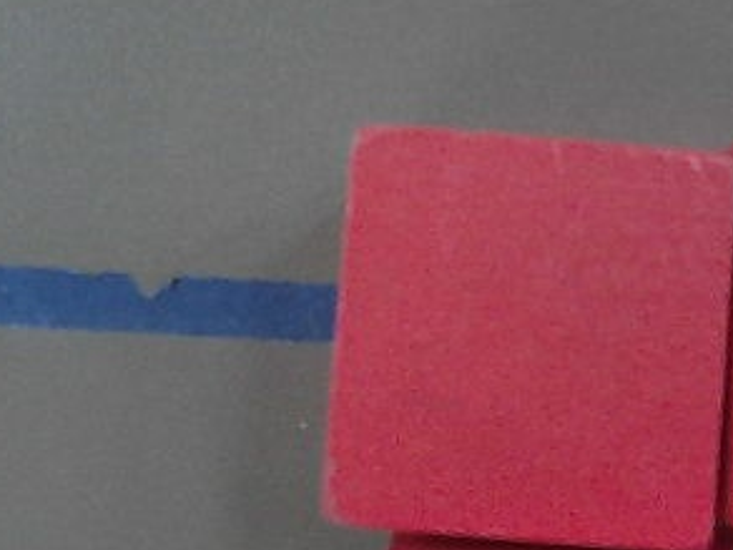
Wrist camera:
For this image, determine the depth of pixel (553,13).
19.5cm

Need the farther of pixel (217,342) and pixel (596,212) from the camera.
pixel (217,342)

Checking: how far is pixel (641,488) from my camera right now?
14.5cm

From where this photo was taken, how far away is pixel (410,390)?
14.7cm

